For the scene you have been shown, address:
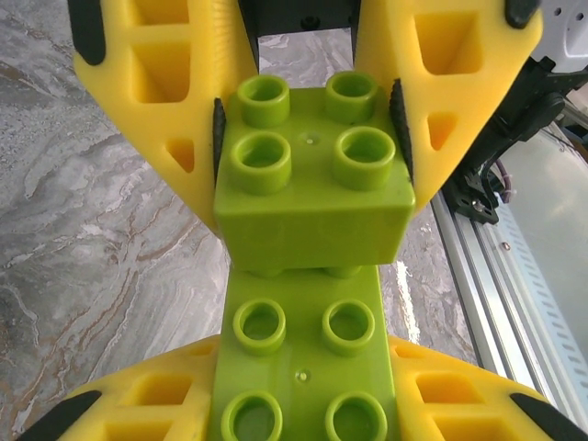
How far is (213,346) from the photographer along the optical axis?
0.082 meters

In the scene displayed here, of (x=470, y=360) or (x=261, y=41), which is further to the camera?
(x=261, y=41)

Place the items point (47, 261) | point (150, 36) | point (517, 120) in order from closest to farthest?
point (150, 36)
point (47, 261)
point (517, 120)

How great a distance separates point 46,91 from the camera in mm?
219

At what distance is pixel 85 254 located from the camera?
174mm

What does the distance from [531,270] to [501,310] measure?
4.05 inches

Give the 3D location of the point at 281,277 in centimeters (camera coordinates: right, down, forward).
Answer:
(-0.3, 1.2, 7.5)

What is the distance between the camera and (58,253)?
0.167 m

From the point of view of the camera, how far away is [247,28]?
0.106 meters

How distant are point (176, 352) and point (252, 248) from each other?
0.034 meters

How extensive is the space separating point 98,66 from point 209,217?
0.106 feet

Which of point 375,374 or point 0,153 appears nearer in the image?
point 375,374

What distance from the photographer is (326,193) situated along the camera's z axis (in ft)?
0.189

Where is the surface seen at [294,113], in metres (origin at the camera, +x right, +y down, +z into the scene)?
(-0.001, -0.020, 0.068)

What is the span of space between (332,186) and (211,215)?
23mm

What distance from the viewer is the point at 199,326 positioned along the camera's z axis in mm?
179

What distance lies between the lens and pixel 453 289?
0.299 meters
